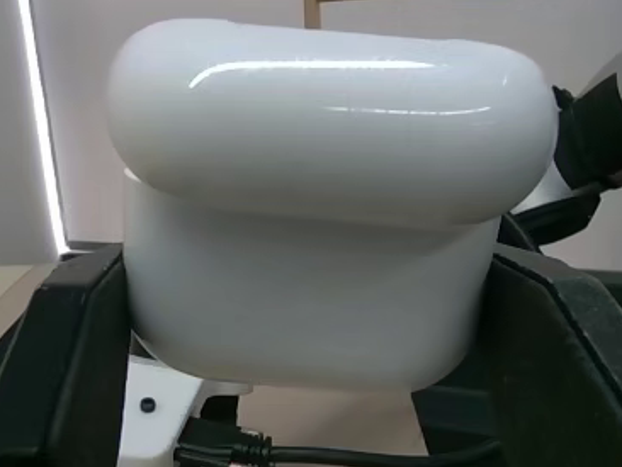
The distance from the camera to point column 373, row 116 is 0.073 m.
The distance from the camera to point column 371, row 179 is 0.075 m.
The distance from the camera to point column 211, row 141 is 0.073 m.
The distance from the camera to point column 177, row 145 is 0.073 m.
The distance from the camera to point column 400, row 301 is 0.089 m.
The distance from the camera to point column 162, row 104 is 0.072 m.
